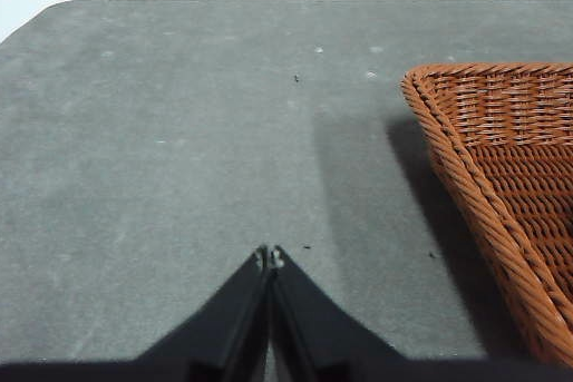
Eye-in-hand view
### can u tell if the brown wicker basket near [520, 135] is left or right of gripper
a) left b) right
b) right

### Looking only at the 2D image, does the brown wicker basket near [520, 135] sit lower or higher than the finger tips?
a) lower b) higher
b) higher

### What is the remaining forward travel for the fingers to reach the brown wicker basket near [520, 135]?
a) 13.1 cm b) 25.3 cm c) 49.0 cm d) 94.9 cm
b) 25.3 cm

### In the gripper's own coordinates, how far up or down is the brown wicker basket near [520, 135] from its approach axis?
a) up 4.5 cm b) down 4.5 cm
b) down 4.5 cm

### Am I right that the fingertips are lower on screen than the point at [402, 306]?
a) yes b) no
b) no

